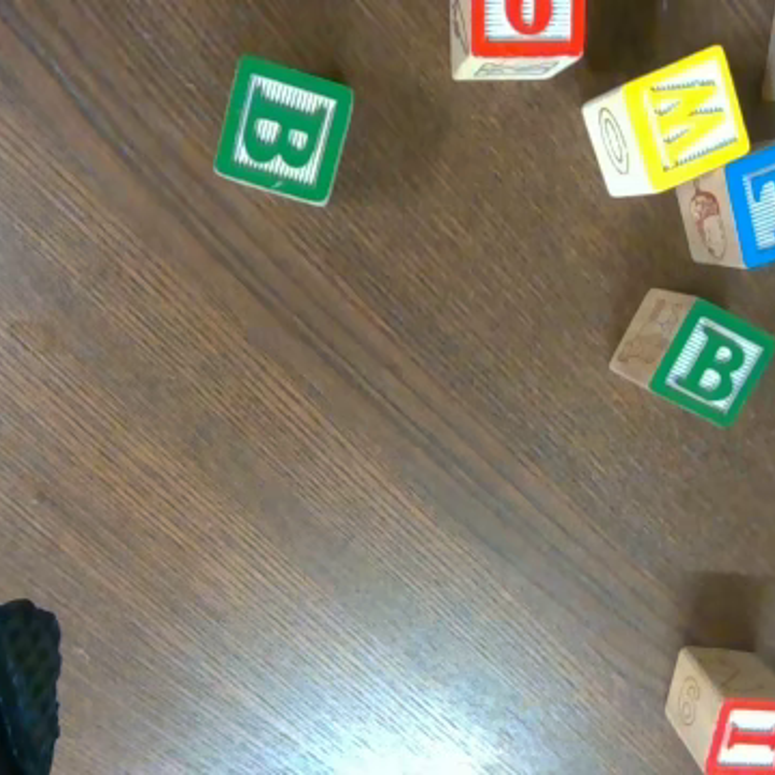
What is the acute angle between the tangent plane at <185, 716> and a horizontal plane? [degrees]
0°

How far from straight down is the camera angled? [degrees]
14°

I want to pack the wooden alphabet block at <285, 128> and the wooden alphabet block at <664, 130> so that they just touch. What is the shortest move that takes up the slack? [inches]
2.7 inches

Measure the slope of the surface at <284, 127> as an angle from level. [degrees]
1°

